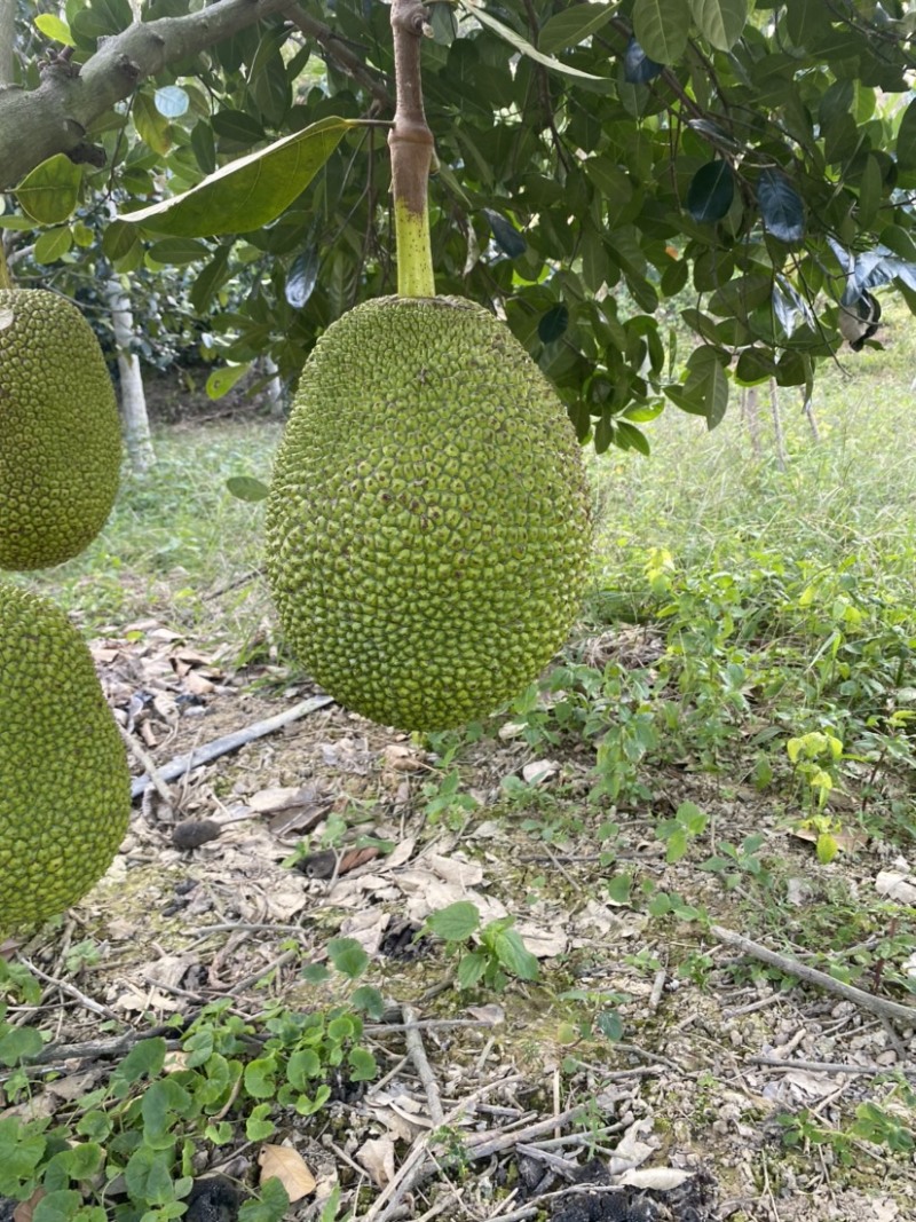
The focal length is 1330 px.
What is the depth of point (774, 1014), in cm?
158.1
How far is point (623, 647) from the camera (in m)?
2.290
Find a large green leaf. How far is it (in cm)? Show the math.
Pixel: (247, 186)
Edge pixels: (149, 230), (360, 125)
Size in pixels = sqrt((360 - 149)**2 + (230 - 125)**2) = 236 px
Physical size ~ 19.5 cm
Distance = focal length * physical size / size in pixels = 1330 * 19.5 / 236 = 109.9 cm
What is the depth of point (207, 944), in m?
1.761
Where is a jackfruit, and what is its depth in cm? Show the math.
Pixel: (426, 513)
Edge pixels: (423, 301), (426, 730)
Size in pixels = sqrt((426 - 423)**2 + (730 - 301)**2) = 429 px
Physical size ~ 39.2 cm
Distance = focal length * physical size / size in pixels = 1330 * 39.2 / 429 = 121.5 cm
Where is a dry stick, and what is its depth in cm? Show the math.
Pixel: (231, 742)
Edge pixels: (131, 788), (331, 698)
Size in pixels = sqrt((331 - 131)**2 + (788 - 698)**2) = 219 px
Physical size ~ 36.7 cm
Distance = focal length * physical size / size in pixels = 1330 * 36.7 / 219 = 222.9 cm
